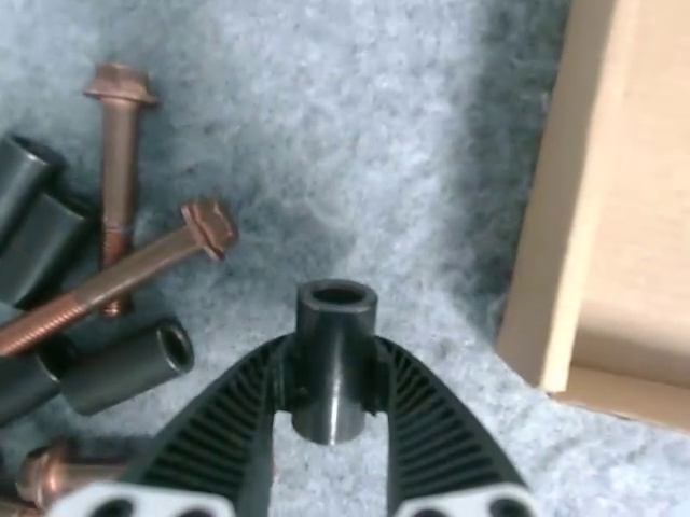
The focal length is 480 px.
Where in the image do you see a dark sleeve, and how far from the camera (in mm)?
[335,312], 107 mm

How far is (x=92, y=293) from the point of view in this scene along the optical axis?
0.456 ft

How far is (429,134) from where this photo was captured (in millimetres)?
147

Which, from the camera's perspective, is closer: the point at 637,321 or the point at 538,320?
the point at 538,320

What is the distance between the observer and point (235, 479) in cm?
8.0

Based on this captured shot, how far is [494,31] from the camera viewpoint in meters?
0.145

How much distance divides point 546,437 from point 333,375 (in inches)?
3.12

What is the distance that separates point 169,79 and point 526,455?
159 millimetres

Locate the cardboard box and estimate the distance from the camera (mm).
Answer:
(561, 215), 114 mm

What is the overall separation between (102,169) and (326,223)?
6.7 cm

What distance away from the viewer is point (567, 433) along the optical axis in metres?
0.149

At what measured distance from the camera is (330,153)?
148 mm

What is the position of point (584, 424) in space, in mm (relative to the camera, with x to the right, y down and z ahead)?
(69, 51, 149)

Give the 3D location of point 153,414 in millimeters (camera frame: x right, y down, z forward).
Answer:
(-64, 49, 154)

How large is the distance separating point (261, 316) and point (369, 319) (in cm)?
5.1

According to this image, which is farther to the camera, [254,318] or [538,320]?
[254,318]

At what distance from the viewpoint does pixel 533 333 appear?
11.7 centimetres

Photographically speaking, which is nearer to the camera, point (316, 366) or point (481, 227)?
point (316, 366)

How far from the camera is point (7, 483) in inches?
6.19
